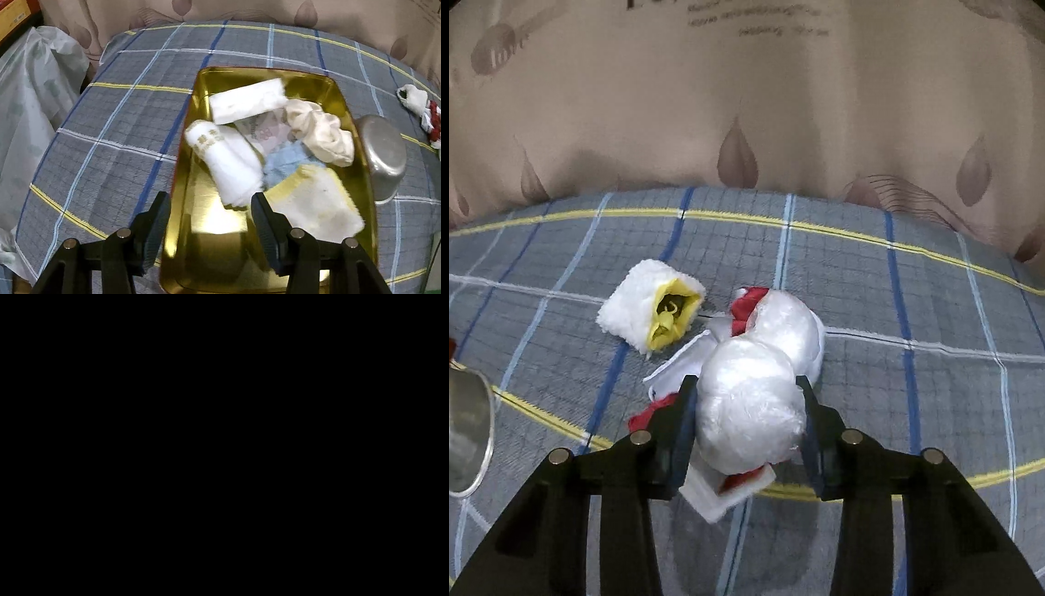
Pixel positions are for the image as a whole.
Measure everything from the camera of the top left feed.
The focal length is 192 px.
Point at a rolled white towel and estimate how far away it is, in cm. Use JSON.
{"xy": [229, 159], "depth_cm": 15.3}
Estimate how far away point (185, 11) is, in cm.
38.5
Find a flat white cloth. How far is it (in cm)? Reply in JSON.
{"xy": [248, 103], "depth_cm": 16.1}
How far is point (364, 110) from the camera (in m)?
0.226
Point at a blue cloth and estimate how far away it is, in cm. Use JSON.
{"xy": [285, 163], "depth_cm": 15.3}
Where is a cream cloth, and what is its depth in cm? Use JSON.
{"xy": [323, 132], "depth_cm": 14.7}
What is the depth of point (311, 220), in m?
0.112
